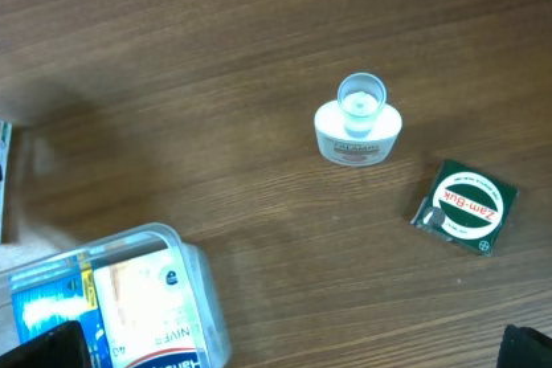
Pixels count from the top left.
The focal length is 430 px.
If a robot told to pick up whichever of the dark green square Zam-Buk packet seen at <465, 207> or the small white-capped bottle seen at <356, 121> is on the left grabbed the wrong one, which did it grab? the dark green square Zam-Buk packet
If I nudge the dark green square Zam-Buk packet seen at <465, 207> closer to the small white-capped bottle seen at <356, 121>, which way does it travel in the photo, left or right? left
